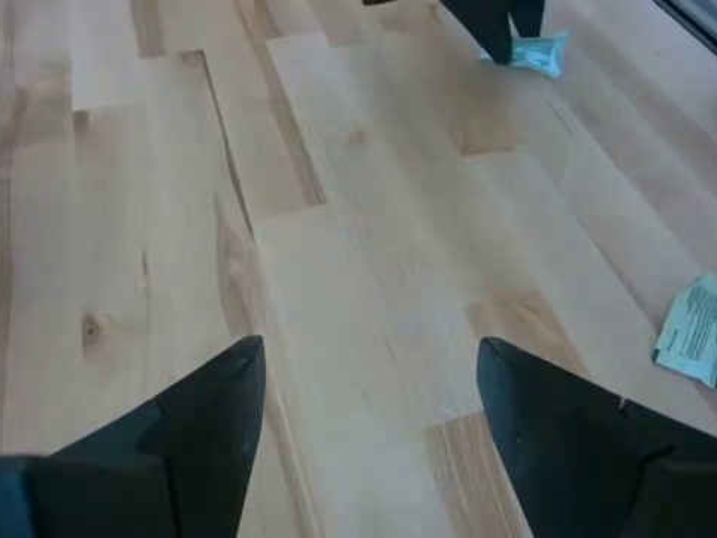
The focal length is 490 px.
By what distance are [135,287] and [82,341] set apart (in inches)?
1.32

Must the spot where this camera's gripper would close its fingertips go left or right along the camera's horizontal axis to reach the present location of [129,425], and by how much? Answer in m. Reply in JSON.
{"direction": "left", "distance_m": 0.035}

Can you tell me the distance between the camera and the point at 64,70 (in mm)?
306

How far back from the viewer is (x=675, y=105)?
33.6 centimetres

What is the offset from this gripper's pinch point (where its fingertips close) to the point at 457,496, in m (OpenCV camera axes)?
(0.036, 0.070, 0.083)

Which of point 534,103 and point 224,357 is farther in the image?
point 534,103

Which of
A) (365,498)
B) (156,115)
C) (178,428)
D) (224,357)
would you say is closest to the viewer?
(178,428)

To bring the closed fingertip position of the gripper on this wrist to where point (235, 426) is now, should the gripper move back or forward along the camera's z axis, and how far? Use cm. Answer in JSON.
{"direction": "back", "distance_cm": 3.0}

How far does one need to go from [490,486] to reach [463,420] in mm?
27

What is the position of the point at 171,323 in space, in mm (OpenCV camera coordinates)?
(-87, 25, 220)

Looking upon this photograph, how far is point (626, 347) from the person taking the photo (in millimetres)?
235

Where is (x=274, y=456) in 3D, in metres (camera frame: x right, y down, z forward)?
(-0.034, 0.076, 0.194)

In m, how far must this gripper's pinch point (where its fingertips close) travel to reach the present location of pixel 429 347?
0.121

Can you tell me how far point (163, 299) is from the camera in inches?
8.90

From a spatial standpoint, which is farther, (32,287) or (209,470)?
(32,287)

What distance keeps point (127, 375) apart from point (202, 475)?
0.161m

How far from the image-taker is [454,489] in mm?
194

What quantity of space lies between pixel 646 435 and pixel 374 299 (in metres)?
0.175

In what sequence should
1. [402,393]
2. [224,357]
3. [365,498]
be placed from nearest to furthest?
[224,357]
[365,498]
[402,393]

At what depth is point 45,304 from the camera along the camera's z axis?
219mm

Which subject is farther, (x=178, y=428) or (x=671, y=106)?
(x=671, y=106)

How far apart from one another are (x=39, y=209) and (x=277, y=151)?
13.3 cm

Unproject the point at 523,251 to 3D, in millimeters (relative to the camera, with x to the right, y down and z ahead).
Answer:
(86, -9, 260)

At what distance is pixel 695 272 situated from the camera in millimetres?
262

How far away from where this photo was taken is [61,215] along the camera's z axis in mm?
246

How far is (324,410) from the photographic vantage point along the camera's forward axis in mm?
206

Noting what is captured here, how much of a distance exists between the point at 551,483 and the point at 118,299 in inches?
8.12
